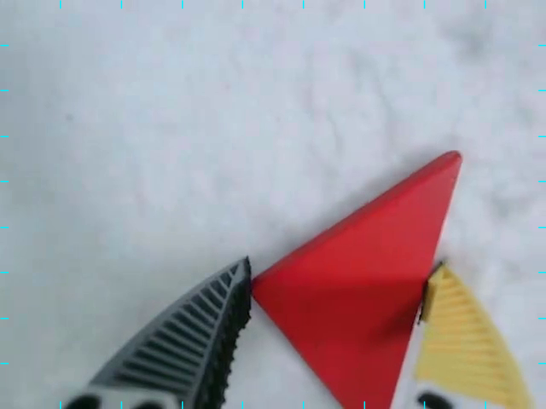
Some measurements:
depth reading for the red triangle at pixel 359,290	11.2cm
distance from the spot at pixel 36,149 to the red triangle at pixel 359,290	10.4cm
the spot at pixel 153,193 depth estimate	11.6cm
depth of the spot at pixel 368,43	10.0cm
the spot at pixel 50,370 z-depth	13.6cm
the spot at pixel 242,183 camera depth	11.2cm
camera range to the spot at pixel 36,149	11.5cm
